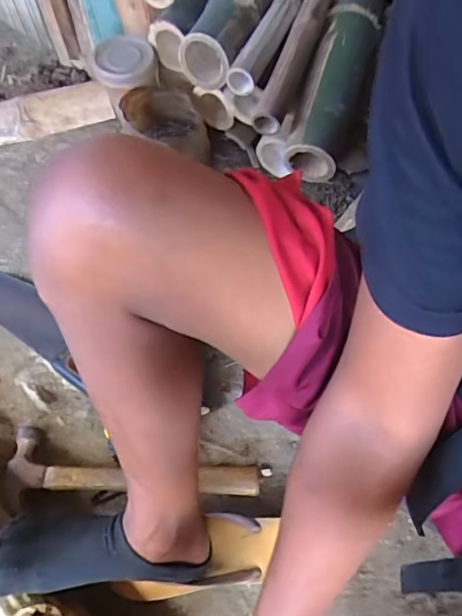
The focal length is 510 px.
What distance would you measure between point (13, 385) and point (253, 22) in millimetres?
689

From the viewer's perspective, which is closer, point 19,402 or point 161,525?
point 161,525

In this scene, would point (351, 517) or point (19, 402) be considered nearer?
point (351, 517)

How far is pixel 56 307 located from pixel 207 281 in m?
0.116

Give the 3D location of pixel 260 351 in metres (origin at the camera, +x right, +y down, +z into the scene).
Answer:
(0.024, 0.035, 0.407)

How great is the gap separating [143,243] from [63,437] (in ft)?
1.590

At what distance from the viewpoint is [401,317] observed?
268 mm

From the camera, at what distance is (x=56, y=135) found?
104.2cm

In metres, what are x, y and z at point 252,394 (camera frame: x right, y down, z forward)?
(0.019, 0.075, 0.443)

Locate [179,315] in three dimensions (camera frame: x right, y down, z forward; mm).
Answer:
(-37, 6, 383)

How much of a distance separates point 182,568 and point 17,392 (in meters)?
0.366

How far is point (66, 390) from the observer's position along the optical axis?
765mm

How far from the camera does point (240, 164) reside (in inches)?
39.30

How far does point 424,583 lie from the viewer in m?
0.535

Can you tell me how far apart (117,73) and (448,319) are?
81.2 cm

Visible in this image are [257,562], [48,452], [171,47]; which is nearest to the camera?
[257,562]

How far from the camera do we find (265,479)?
67.9cm

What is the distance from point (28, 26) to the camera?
1212 millimetres

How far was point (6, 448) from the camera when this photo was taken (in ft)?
2.366

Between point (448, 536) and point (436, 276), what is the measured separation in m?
0.326

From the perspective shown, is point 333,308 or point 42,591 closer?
point 333,308

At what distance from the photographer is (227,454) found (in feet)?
2.302

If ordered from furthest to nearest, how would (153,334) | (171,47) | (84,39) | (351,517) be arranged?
(84,39) > (171,47) > (153,334) > (351,517)
